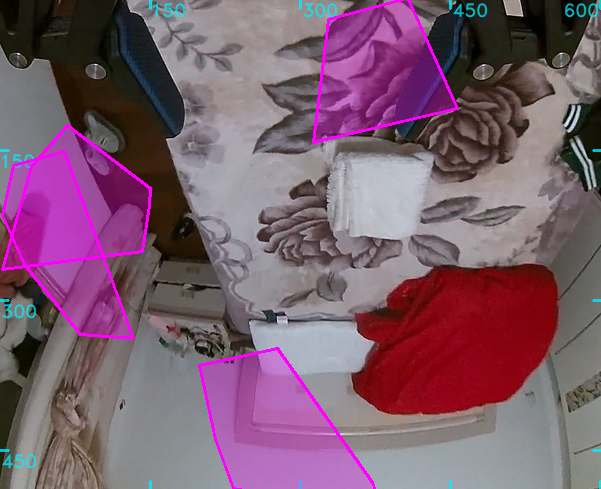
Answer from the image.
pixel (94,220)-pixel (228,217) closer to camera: pixel (228,217)
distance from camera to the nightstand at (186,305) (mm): 1742
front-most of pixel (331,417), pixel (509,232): pixel (509,232)
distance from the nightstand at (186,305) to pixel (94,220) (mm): 787
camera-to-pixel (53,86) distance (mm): 1051
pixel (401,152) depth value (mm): 780
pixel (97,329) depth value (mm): 1251
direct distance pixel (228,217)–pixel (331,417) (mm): 1203
